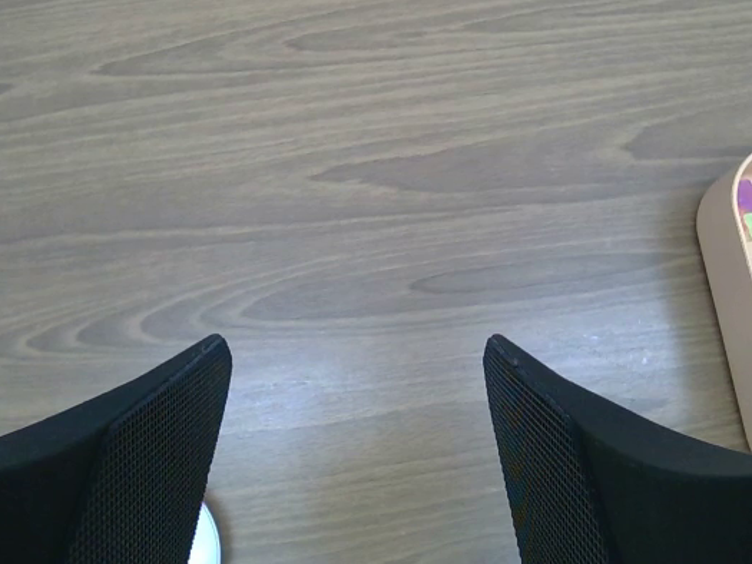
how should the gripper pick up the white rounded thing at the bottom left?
move back to see it fully, then grip its edge gently
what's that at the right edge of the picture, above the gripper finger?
a beige container with rounded corners
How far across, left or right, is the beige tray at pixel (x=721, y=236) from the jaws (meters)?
0.189 m right
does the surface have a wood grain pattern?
yes, it does
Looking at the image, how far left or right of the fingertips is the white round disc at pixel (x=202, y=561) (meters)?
0.080 m left
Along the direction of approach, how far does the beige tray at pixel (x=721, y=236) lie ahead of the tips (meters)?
0.125 m
